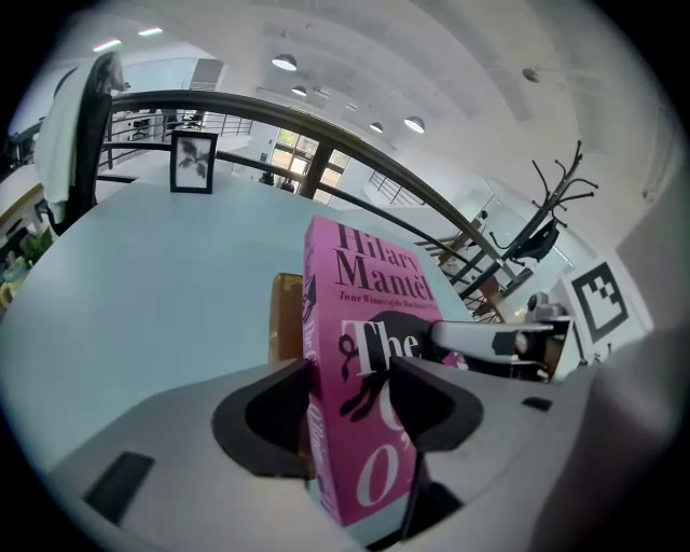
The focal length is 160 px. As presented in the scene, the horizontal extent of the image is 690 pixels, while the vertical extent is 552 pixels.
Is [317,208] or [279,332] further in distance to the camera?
[317,208]

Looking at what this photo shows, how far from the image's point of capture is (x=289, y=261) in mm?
300

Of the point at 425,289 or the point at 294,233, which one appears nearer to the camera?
the point at 425,289

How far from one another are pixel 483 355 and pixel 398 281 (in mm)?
99

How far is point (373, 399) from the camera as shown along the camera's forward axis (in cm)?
9.0

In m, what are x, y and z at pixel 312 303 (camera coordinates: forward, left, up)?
(0.107, 0.024, -0.019)

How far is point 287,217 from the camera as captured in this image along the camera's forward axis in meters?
0.406

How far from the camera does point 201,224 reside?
9.74 inches

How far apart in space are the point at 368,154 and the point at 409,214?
84.52 inches

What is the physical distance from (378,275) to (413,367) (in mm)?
82

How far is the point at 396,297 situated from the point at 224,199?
0.451 meters

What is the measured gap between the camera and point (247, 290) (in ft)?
0.715

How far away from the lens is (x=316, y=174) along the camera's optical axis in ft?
1.944

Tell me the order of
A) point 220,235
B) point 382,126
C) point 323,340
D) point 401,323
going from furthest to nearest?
1. point 382,126
2. point 220,235
3. point 401,323
4. point 323,340

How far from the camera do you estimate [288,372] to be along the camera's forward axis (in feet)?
0.223

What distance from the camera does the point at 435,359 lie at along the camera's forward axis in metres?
0.140

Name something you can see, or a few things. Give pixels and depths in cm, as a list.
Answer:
- tan strip (285, 313): 18.3 cm

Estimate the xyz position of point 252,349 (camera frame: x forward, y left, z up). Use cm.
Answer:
(17.0, 11.4, -8.9)
